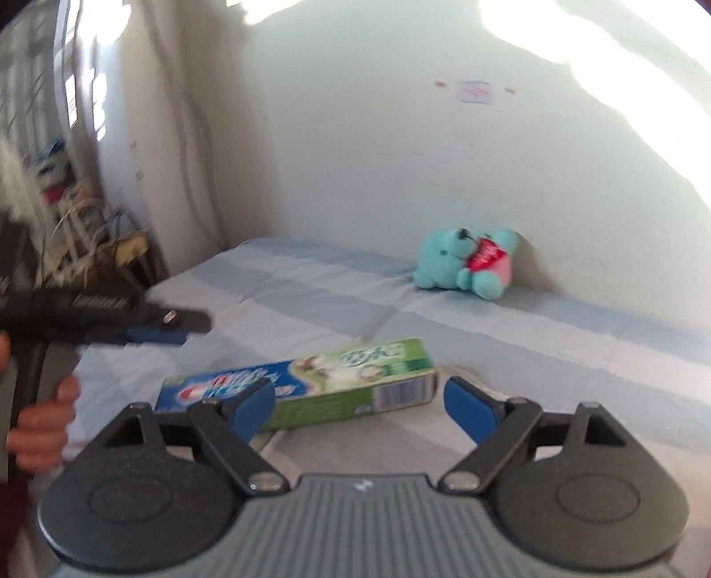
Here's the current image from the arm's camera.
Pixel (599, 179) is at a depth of 24.6 centimeters.
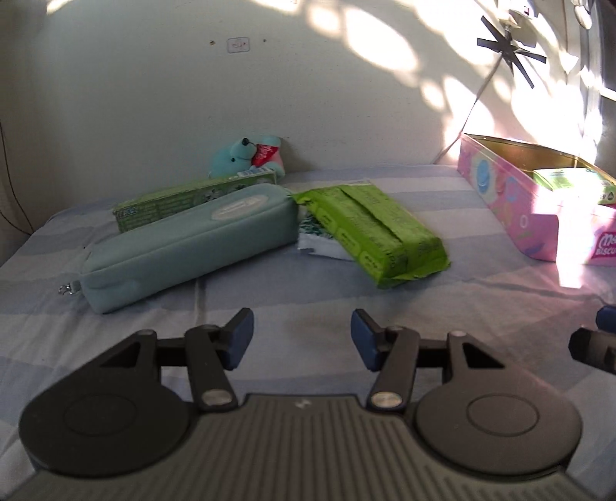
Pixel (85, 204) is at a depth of 42.0 centimeters.
